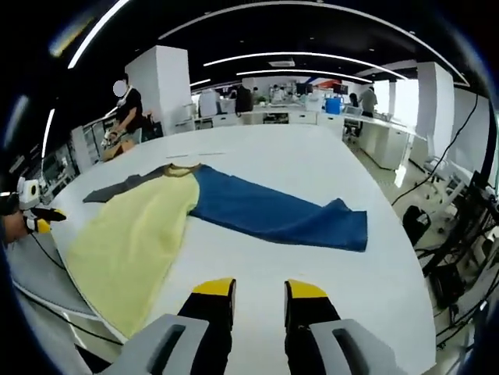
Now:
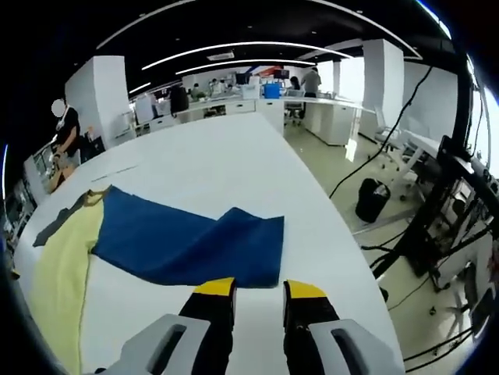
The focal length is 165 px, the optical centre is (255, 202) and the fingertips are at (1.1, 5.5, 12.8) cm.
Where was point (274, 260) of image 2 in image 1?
[360, 247]
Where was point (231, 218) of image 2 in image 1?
[334, 206]
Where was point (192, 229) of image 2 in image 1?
[300, 209]
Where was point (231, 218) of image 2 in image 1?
[335, 206]
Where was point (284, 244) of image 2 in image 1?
[368, 235]
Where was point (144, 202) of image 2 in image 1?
[245, 182]
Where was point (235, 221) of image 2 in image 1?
[337, 209]
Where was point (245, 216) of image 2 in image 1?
[343, 206]
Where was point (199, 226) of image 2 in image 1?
[307, 208]
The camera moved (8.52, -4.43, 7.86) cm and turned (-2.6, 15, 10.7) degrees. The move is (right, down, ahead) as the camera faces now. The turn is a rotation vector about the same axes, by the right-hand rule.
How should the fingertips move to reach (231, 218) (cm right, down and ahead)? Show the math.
Same point in image 1: (334, 206)
Lens distortion: too large to triangulate
Depth ≈ 20.1 cm
Right of the camera = (x - centre x) * depth / focal length = (231 - 255) * 20.1 / 165 = -2.9 cm
Down from the camera = (y - centre y) * depth / focal length = (218 - 202) * 20.1 / 165 = 1.9 cm
Offset = (right, down, depth) - fingertips = (-2.9, 1.9, 20.1) - (1.1, 5.5, 12.8) = (-4.0, -3.6, 7.3) cm
Between the fingers? no
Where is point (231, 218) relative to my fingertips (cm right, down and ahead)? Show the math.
Same point in image 1: (335, 206)
Lens distortion: too large to triangulate
Depth ≈ 20.1 cm
Right of the camera = (x - centre x) * depth / focal length = (231 - 255) * 20.1 / 165 = -2.9 cm
Down from the camera = (y - centre y) * depth / focal length = (218 - 202) * 20.1 / 165 = 1.9 cm
Offset = (right, down, depth) - fingertips = (-2.9, 1.9, 20.1) - (1.1, 5.5, 12.8) = (-4.0, -3.6, 7.3) cm
Between the fingers? no
